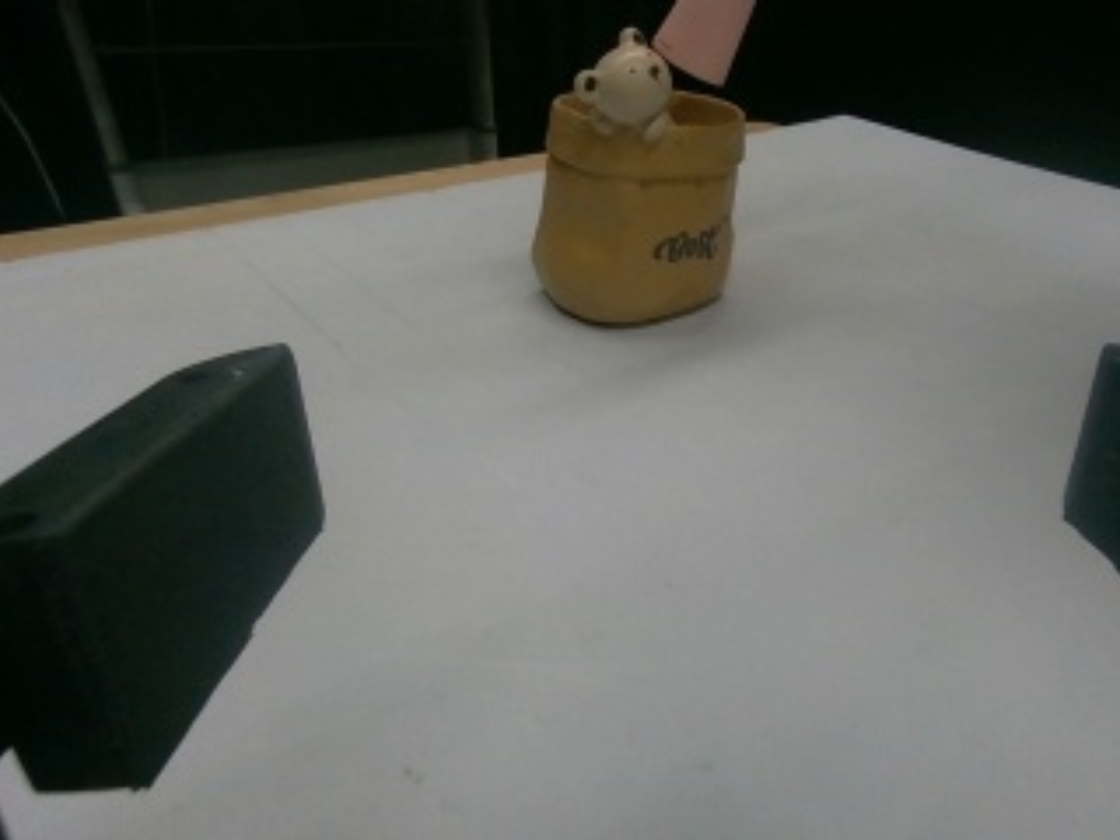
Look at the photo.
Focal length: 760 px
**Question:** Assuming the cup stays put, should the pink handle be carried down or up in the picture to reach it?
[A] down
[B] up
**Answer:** [A]

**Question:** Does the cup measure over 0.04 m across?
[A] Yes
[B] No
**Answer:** [A]

